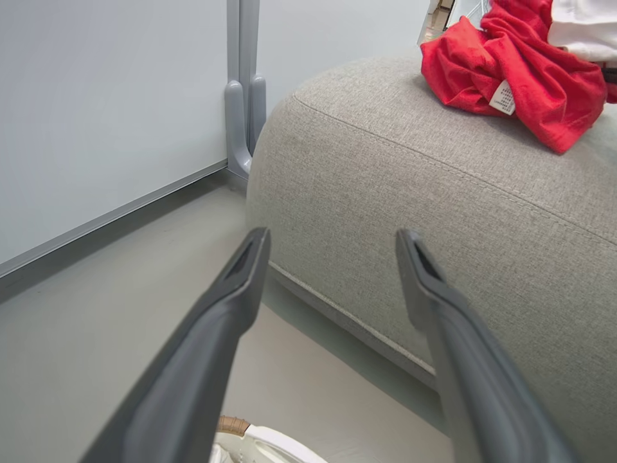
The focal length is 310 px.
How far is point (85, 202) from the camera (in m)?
0.445
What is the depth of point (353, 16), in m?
0.808
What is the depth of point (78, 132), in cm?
39.4
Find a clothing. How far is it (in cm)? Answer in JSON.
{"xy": [562, 92], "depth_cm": 26.3}
